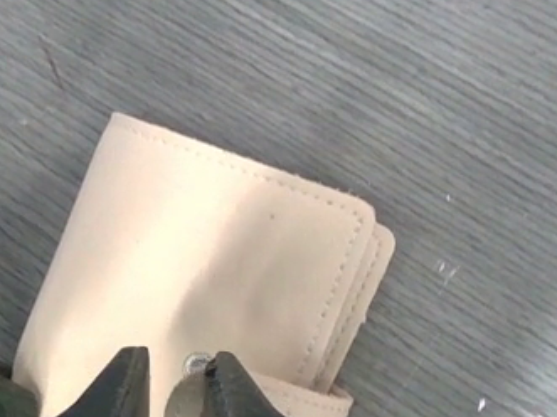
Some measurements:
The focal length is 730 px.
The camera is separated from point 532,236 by 182 mm.
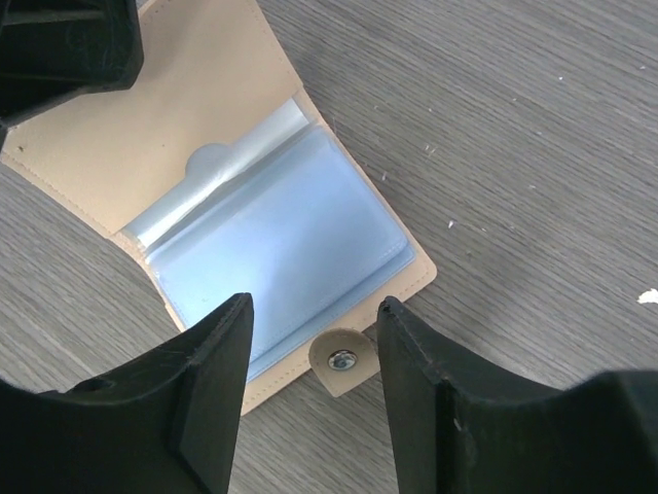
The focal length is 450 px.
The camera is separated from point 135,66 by 141 mm.
